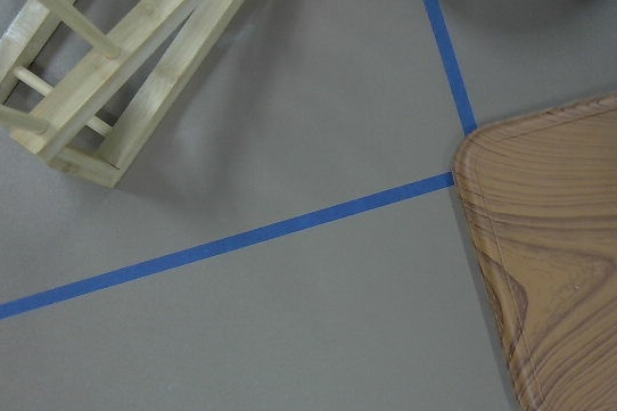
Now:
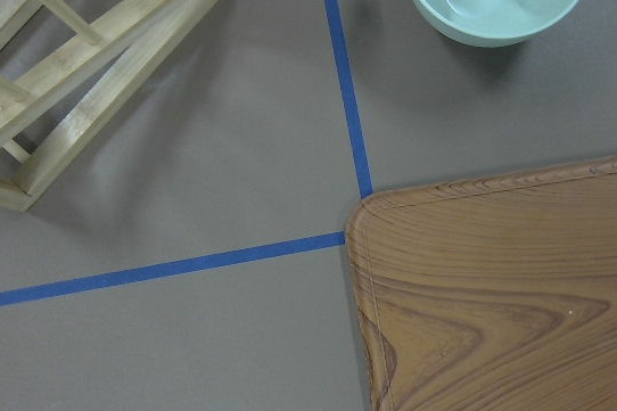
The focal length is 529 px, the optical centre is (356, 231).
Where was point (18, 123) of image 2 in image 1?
[112, 84]
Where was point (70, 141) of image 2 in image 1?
[153, 106]
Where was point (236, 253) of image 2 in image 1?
[340, 207]
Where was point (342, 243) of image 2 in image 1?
[450, 184]
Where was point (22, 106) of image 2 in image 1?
[116, 63]
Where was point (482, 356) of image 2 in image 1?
[616, 286]
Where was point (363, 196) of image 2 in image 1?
[468, 131]
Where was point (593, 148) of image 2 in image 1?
out of view
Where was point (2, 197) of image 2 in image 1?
[95, 171]
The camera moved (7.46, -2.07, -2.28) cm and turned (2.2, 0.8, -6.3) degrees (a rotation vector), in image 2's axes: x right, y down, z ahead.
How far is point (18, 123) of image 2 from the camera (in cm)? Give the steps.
In image 1: (112, 84)
Lens distortion: small
Without the rotation = (112, 84) rotated by (-2.2, -0.8, 6.3) degrees = (122, 79)
Shift in x = 122 − 18 = 104 px
Pixels from centre = 122 − 356 = -234 px
Depth = (focal length × move right − pixels from centre × move ahead) ÷ shift = (529 × 7.46 − (-234) × (-2.28)) ÷ 104 = (3946.34 − 533.52) ÷ 104 = 3412.82 ÷ 104 = 32.8 cm
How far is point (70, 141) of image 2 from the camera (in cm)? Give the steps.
In image 1: (153, 106)
Lens distortion: small
Without the rotation = (153, 106) rotated by (-2.2, -0.8, 6.3) degrees = (160, 105)
Shift in x = 160 − 70 = 90 px
Pixels from centre = 160 − 356 = -196 px
Depth = (focal length × move right − pixels from centre × move ahead) ÷ shift = (529 × 7.46 − (-196) × (-2.28)) ÷ 90 = (3946.34 − 446.88) ÷ 90 = 3499.46 ÷ 90 = 38.9 cm
